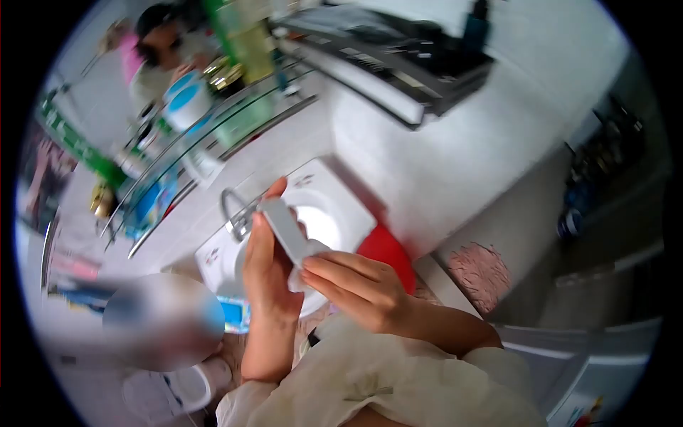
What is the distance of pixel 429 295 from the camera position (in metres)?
1.349

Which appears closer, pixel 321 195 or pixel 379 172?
pixel 379 172

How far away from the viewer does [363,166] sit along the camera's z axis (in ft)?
2.371

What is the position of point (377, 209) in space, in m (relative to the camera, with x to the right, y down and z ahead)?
(0.115, -0.041, 0.850)

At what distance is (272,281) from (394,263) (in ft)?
2.257

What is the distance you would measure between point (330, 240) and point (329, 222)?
0.059m

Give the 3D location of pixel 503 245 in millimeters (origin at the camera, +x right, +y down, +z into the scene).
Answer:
(1312, 212, 1495)

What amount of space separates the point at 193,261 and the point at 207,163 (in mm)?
603

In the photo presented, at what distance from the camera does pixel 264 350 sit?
9.02 inches

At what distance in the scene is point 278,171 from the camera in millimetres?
706

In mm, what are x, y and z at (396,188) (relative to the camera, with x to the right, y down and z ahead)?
(140, -92, 613)

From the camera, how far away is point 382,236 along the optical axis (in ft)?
2.720

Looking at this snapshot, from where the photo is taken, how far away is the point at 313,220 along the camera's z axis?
0.723 m

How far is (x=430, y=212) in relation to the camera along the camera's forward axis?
1.746 feet

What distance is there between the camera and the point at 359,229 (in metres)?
0.686

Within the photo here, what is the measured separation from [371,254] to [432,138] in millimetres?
490

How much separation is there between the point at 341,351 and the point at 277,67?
0.548m

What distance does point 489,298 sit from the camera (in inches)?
51.99

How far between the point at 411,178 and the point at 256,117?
1.242 feet
